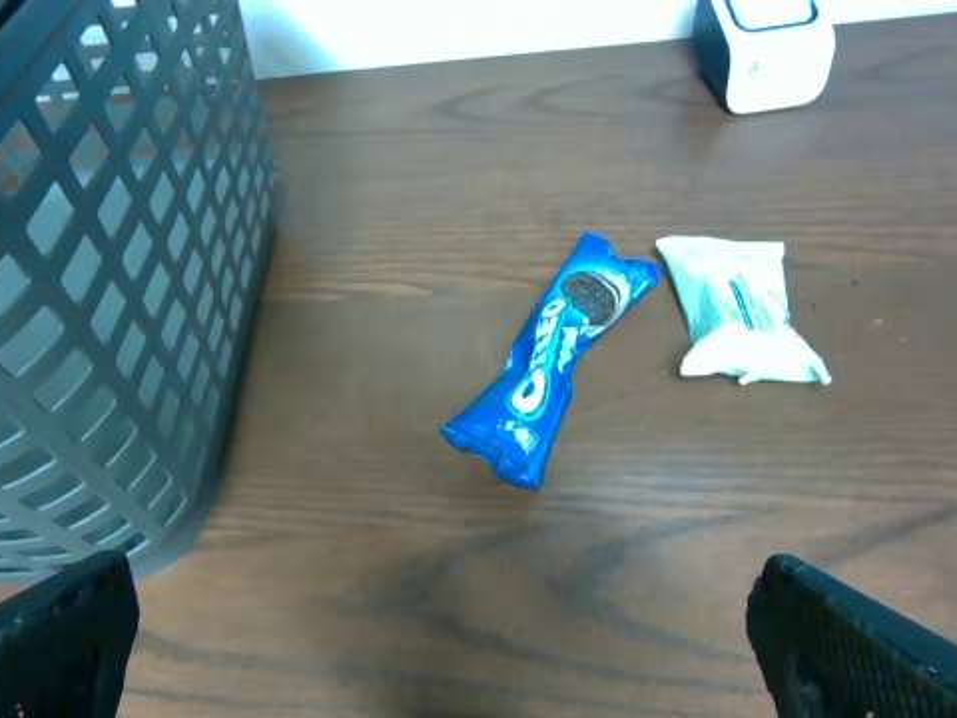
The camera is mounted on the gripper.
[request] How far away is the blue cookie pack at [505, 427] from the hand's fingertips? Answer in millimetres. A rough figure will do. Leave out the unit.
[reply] 266
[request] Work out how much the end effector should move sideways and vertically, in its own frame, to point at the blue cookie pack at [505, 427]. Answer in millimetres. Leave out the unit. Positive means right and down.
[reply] (38, 120)
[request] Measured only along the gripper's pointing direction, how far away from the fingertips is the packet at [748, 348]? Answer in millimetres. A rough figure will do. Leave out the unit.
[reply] 278
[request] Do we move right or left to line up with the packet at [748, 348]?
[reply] right
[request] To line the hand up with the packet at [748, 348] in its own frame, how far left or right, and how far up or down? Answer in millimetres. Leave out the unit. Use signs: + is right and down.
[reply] (185, 91)
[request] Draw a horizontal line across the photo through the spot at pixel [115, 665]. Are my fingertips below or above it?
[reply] above
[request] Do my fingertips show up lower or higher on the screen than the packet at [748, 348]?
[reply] lower
